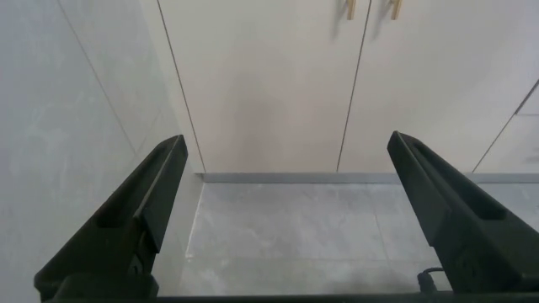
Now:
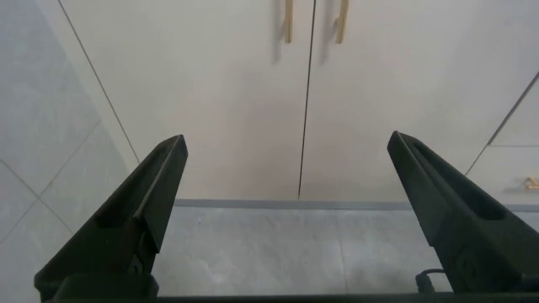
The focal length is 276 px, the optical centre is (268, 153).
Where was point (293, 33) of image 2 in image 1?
[355, 11]
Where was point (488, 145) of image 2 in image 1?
[515, 114]
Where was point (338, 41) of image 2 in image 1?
[393, 17]
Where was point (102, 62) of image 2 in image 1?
[180, 39]
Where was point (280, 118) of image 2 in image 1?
[331, 90]
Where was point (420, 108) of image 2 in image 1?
[456, 80]
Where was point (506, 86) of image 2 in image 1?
[535, 57]
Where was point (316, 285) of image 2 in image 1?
[356, 249]
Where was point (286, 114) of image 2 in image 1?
[337, 86]
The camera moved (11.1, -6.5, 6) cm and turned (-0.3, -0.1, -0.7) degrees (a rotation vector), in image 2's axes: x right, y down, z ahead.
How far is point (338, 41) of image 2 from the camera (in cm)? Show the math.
Same point in image 1: (393, 17)
Lens distortion: small
With the camera's turn undone = (393, 17) rotated by (0.3, 0.1, 0.7) degrees = (396, 17)
Shift in x = 396 - 338 = 58 px
Pixels from centre = 396 - 268 = 128 px
Depth = (focal length * move right - pixels from centre * move ahead) / shift = (276 * 11.1 - 128 * 6) / 58 = (3063.6 - 768) / 58 = 2295.6 / 58 = 39.6 cm
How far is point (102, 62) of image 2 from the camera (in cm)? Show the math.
Same point in image 1: (180, 39)
Lens distortion: small
With the camera's turn undone = (180, 39) rotated by (0.3, 0.1, 0.7) degrees = (182, 36)
Shift in x = 182 - 102 = 80 px
Pixels from centre = 182 - 268 = -86 px
Depth = (focal length * move right - pixels from centre * move ahead) / shift = (276 * 11.1 - (-86) * 6) / 80 = (3063.6 - (-516)) / 80 = 3579.6 / 80 = 44.7 cm
